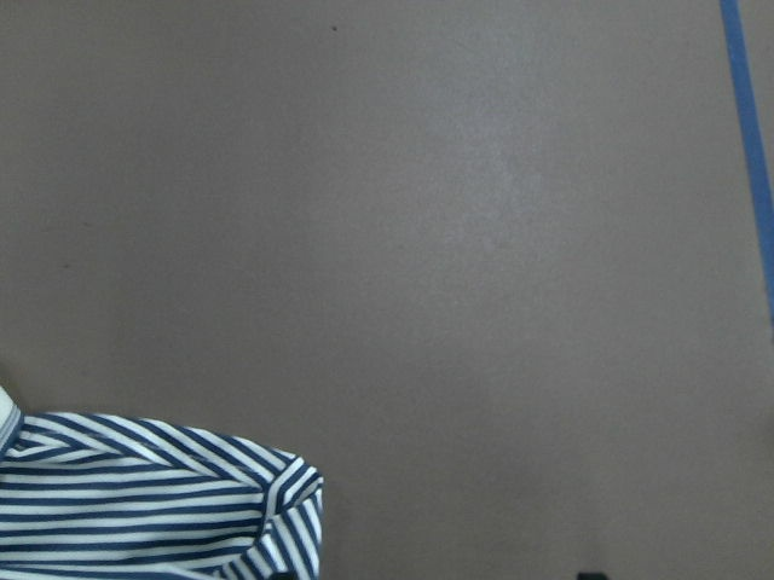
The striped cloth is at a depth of 23.3 cm.
